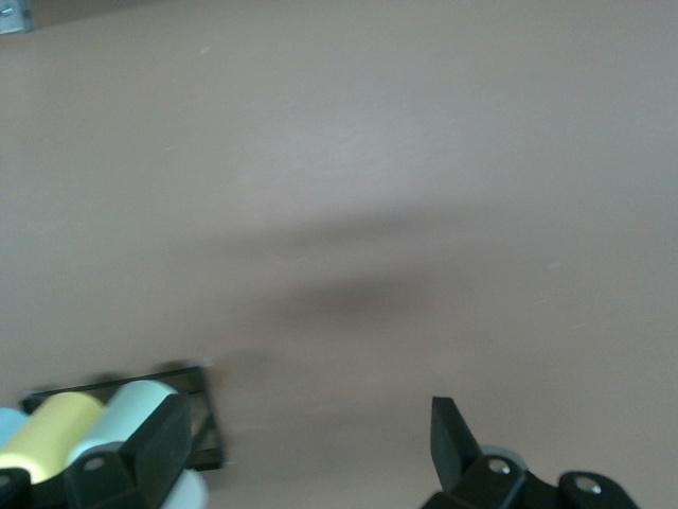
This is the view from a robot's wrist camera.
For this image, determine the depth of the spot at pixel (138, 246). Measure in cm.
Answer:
47.1
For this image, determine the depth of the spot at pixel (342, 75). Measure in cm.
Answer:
43.4
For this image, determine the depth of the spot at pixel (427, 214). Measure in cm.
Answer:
45.8
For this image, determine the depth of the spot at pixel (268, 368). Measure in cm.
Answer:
49.4
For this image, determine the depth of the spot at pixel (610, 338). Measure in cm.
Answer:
47.9
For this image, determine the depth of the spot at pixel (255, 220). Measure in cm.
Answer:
46.3
